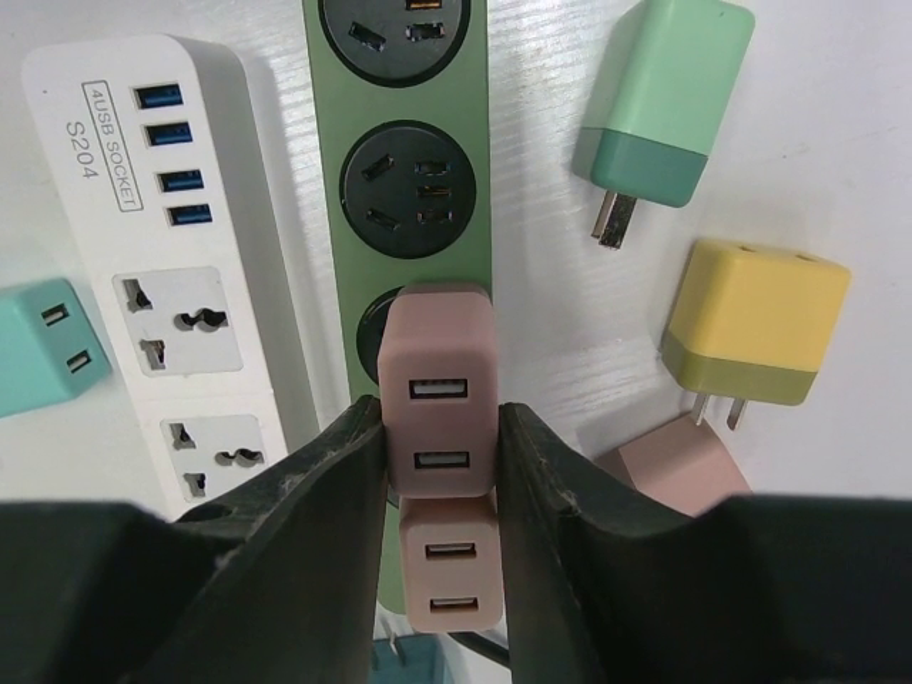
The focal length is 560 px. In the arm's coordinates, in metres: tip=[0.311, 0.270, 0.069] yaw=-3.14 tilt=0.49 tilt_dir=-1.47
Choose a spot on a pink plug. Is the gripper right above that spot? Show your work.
Pink plug: pixel (438, 349)
Going straight down, the gripper lands at: (442, 407)
Error right in the picture ≈ 0.000 m
Error up in the picture ≈ 0.026 m
Picture right, in the arm's axes = (cos(yaw), sin(yaw)) = (cos(-3.14), sin(-3.14)) = (-1.000, -0.002)
Picture up, in the arm's axes = (-sin(yaw), cos(yaw)) = (0.002, -1.000)
Move = error right × picture right + error up × picture up = 0.000 × (-1.000, -0.002) + 0.026 × (0.002, -1.000) = (0.000, -0.026) m
New position = tip + move = (0.311, 0.270) + (0.000, -0.026) = (0.311, 0.244) m
Length of the move = √(0.000² + (-0.026)²) = 0.026 m
Lined up (within 0.02 m)? 0.026 ≥ 0.02, so no
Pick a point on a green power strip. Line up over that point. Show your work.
Green power strip: pixel (403, 63)
Going straight down, the gripper lands at: (442, 407)
Error right in the picture ≈ -0.011 m
Error up in the picture ≈ 0.084 m
Picture right, in the arm's axes = (cos(yaw), sin(yaw)) = (cos(-3.14), sin(-3.14)) = (-1.000, -0.002)
Picture up, in the arm's axes = (-sin(yaw), cos(yaw)) = (0.002, -1.000)
Move = error right × picture right + error up × picture up = -0.011 × (-1.000, -0.002) + 0.084 × (0.002, -1.000) = (0.011, -0.084) m
New position = tip + move = (0.311, 0.270) + (0.011, -0.084) = (0.322, 0.186) m
Length of the move = √(0.011² + (-0.084)²) = 0.085 m
Lined up before moving (within 0.02 m)? 0.085 ≥ 0.02, so no
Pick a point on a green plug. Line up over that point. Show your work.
Green plug: pixel (666, 79)
Going straight down, the gripper lands at: (442, 407)
Error right in the picture ≈ 0.050 m
Error up in the picture ≈ 0.081 m
Picture right, in the arm's axes = (cos(yaw), sin(yaw)) = (cos(-3.14), sin(-3.14)) = (-1.000, -0.002)
Picture up, in the arm's axes = (-sin(yaw), cos(yaw)) = (0.002, -1.000)
Move = error right × picture right + error up × picture up = 0.050 × (-1.000, -0.002) + 0.081 × (0.002, -1.000) = (-0.050, -0.081) m
New position = tip + move = (0.311, 0.270) + (-0.050, -0.081) = (0.261, 0.189) m
Length of the move = √((-0.050)² + (-0.081)²) = 0.095 m
Lined up before moving (within 0.02 m)? 0.095 ≥ 0.02, so no
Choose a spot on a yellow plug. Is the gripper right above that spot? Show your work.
Yellow plug: pixel (748, 334)
Going straight down, the gripper lands at: (442, 407)
Error right in the picture ≈ 0.089 m
Error up in the picture ≈ 0.014 m
Picture right, in the arm's axes = (cos(yaw), sin(yaw)) = (cos(-3.14), sin(-3.14)) = (-1.000, -0.002)
Picture up, in the arm's axes = (-sin(yaw), cos(yaw)) = (0.002, -1.000)
Move = error right × picture right + error up × picture up = 0.089 × (-1.000, -0.002) + 0.014 × (0.002, -1.000) = (-0.089, -0.014) m
New position = tip + move = (0.311, 0.270) + (-0.089, -0.014) = (0.222, 0.256) m
Length of the move = √((-0.089)² + (-0.014)²) = 0.090 m
Lined up (within 0.02 m)? 0.090 ≥ 0.02, so no
